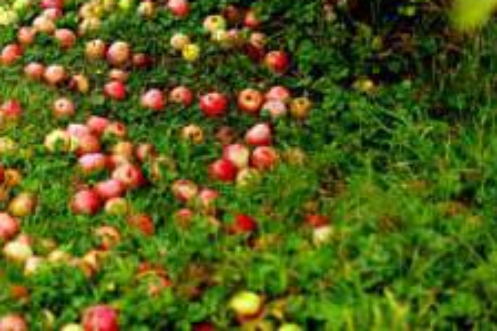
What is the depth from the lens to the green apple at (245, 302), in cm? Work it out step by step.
Edge pixels: (228, 304), (263, 304)
Physical size across the view: about 7.2 cm
Size in the image = 263 - 228 = 35 px
Focal length: about 1230 px
Distance from the camera = focal length * physical size / size in the image = 1230 * 7.2 / 35 = 253.0 cm
